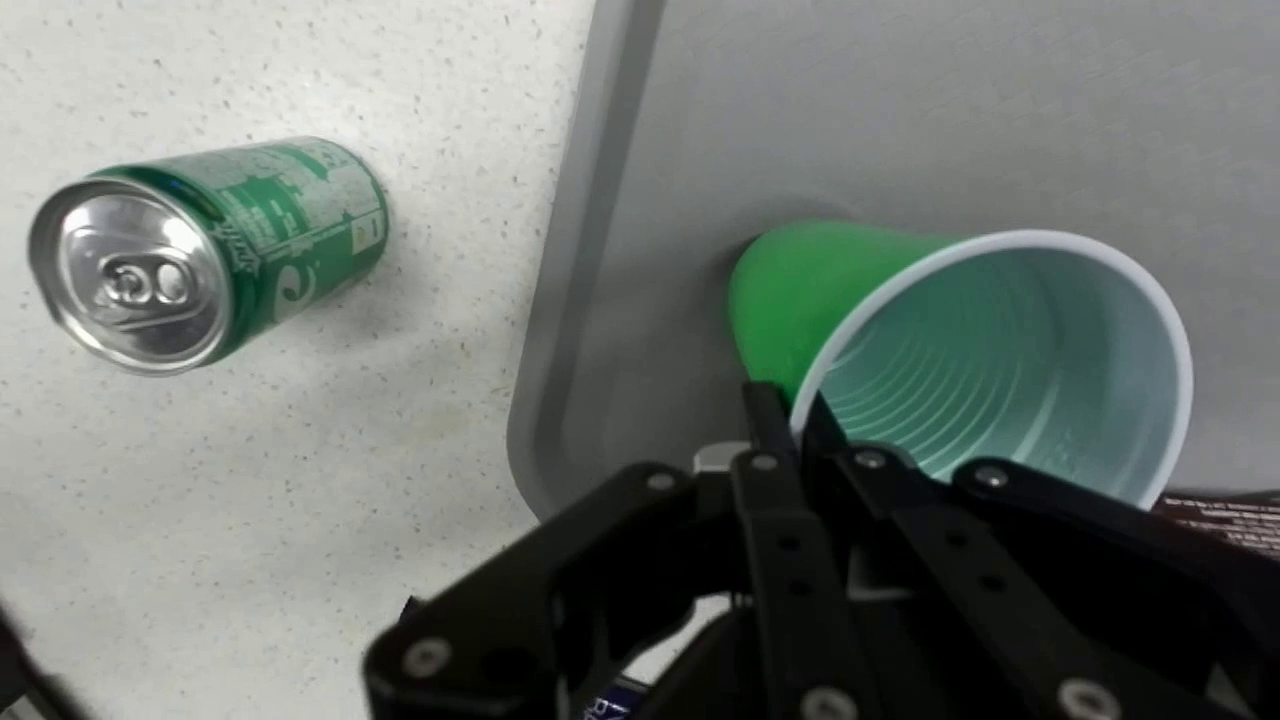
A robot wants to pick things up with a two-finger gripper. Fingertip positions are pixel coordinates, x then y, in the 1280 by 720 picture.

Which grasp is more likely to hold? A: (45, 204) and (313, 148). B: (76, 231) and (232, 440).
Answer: A

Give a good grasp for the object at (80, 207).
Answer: [[135, 122], [271, 369]]

